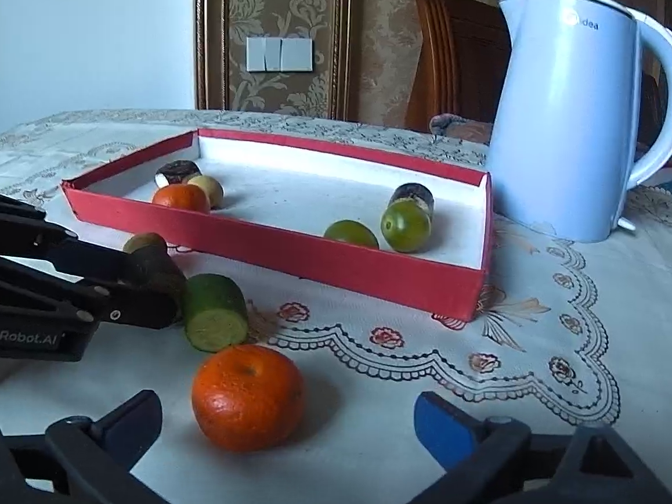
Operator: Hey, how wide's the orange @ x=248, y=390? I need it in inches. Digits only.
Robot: 1.6
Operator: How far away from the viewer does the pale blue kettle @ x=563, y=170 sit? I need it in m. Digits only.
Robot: 0.318
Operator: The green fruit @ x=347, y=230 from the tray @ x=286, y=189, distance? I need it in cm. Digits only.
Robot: 15.0
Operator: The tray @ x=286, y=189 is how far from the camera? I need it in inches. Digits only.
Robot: 15.3
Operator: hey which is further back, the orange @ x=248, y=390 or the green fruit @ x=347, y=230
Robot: green fruit
